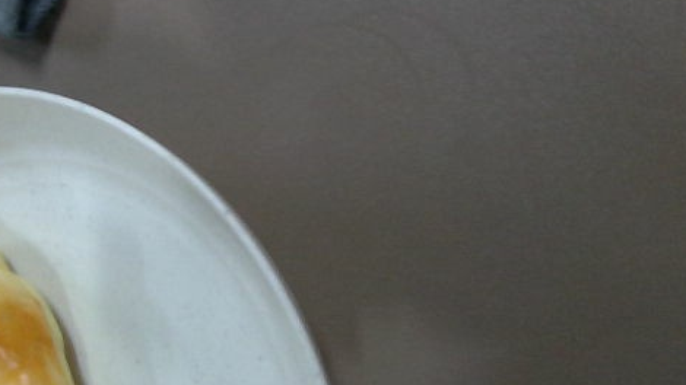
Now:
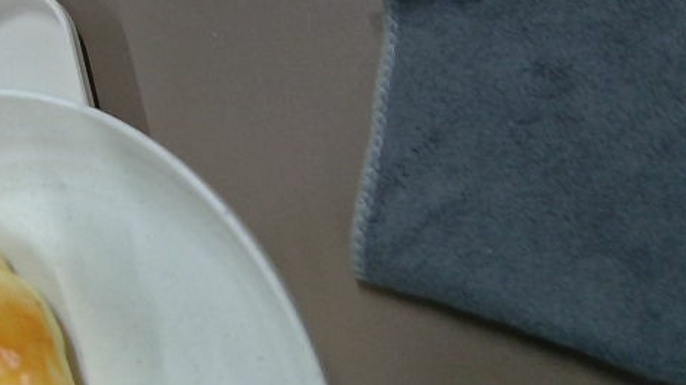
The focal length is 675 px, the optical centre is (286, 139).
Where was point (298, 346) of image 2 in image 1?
moved
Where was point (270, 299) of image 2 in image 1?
moved
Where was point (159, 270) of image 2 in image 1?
moved
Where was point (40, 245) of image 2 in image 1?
moved
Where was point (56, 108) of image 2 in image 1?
moved
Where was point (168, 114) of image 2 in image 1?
out of view
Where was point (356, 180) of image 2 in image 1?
out of view
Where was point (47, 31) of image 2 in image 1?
out of view
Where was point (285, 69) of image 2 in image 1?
out of view
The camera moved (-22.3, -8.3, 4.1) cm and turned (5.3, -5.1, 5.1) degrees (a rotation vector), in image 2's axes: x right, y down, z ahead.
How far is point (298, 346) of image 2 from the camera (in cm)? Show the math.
Match in image 1: it moved, so can't triangulate
Estimated depth ~ 17.2 cm
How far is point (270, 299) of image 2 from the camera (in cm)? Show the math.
Match in image 1: it moved, so can't triangulate
Estimated depth ~ 17.6 cm
